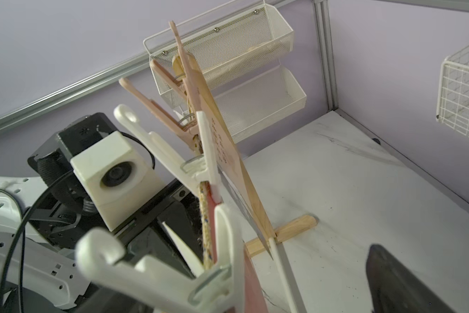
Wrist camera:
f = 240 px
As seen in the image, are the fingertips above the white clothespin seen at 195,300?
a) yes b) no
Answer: a
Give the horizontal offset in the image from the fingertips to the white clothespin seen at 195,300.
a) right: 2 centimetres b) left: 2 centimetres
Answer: b
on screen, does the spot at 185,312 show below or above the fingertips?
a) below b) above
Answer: a
